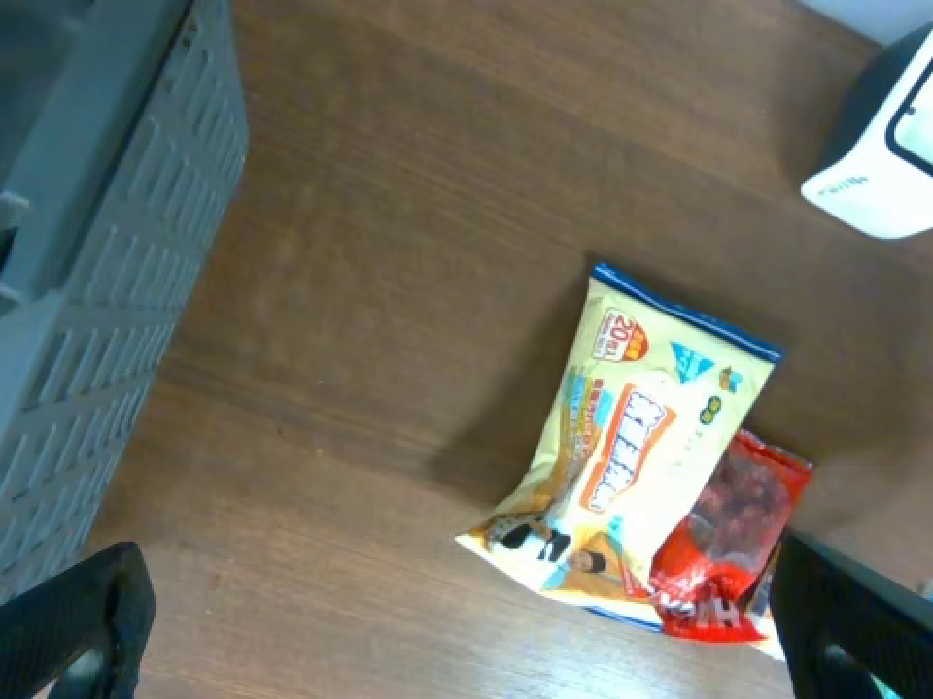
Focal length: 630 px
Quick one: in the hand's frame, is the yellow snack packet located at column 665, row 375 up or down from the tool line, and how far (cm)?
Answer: down: 12.5 cm
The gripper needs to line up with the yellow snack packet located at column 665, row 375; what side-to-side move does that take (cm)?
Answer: right: 13.1 cm
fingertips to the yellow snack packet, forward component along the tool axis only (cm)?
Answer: ~29.7 cm
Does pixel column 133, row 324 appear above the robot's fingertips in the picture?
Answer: yes
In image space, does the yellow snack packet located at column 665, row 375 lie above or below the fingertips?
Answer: above
